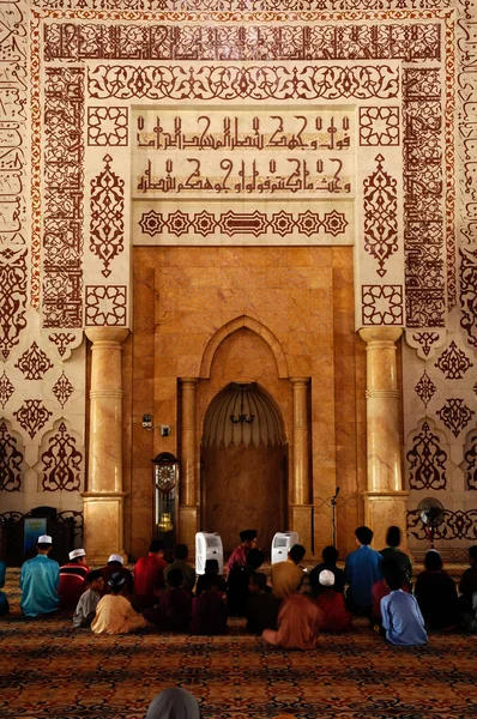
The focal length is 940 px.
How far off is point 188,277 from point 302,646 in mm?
6657

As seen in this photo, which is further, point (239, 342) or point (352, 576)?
point (239, 342)

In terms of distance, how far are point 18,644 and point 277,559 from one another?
360 centimetres

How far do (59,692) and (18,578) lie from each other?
5.56 metres

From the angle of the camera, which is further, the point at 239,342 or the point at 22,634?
the point at 239,342

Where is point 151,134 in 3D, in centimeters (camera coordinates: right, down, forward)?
(-111, -287, 1206)

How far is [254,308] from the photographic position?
39.2 ft

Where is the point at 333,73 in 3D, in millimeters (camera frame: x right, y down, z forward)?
(1212, -3635, 12000)

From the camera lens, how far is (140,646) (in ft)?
20.4

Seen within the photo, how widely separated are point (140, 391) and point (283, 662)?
6.50 m

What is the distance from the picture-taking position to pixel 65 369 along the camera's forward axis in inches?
462

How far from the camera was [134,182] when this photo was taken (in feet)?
39.4

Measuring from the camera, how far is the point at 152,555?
7852 millimetres

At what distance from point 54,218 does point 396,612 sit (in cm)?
741

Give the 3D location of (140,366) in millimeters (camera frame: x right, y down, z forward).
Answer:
(-1234, 83, 11922)

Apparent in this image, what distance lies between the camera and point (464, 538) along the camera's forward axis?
11547 mm

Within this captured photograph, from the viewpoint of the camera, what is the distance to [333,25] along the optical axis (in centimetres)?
1205

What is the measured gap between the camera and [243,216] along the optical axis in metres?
12.0

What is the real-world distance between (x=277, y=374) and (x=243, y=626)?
5.23 m

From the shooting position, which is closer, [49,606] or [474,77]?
[49,606]

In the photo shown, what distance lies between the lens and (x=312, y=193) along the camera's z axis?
12.0 metres
